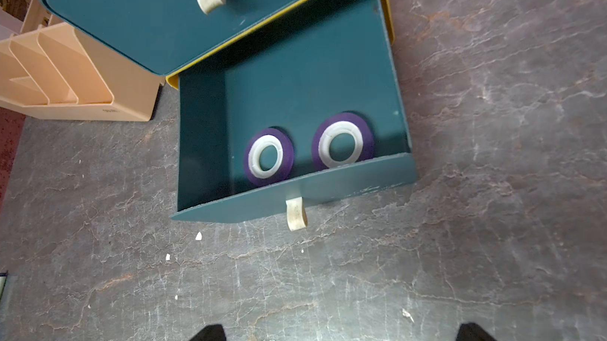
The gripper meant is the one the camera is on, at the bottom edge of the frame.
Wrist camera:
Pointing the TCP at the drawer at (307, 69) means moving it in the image up.
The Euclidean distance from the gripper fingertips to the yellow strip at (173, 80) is 23.8 cm.
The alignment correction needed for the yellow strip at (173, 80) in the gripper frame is 14.4 cm to the left and 7.6 cm up.
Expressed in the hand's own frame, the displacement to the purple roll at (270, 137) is 6.5 cm to the left, 2.8 cm up and 17.7 cm forward.
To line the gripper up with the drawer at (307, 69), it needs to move 3.0 cm to the left.
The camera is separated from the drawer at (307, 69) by 24.5 cm.
